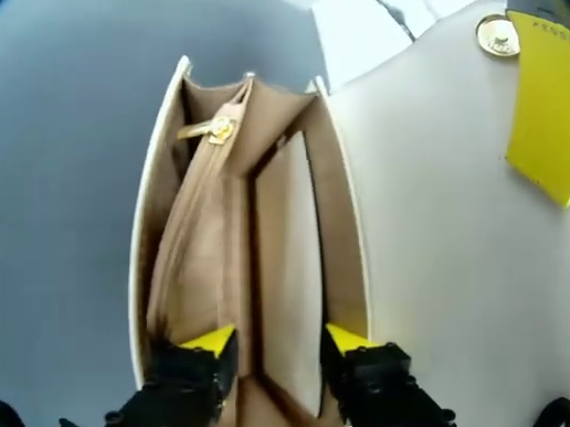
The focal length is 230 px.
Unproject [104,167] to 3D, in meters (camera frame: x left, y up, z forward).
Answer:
(0.147, 0.043, 0.149)

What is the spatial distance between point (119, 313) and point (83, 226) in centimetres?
7.4

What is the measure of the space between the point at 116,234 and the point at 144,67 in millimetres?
174

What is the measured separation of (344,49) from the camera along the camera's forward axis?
34.9cm

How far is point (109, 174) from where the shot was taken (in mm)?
151

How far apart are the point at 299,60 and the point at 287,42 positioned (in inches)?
1.74

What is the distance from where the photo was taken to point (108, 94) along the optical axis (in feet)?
0.51

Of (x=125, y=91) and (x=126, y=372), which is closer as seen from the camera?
(x=126, y=372)

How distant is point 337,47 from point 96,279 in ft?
1.64

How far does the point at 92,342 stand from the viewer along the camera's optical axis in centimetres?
11.4

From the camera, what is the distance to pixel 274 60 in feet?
0.98

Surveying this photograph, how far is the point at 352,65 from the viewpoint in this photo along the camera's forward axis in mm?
329

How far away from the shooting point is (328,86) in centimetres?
36.6

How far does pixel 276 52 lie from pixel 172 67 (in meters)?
0.18

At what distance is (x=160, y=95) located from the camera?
0.19 metres

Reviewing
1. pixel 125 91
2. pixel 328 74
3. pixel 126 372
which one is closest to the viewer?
pixel 126 372

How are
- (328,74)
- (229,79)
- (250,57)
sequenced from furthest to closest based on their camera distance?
(328,74) → (250,57) → (229,79)

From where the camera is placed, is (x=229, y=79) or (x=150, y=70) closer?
(x=150, y=70)

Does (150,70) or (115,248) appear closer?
(115,248)

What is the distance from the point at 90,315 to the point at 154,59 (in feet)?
0.84

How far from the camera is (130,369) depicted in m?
0.13

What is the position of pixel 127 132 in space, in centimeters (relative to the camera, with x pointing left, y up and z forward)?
(13.7, 7.5, 16.5)

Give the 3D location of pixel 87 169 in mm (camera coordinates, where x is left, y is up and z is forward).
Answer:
(159, 42, 139)
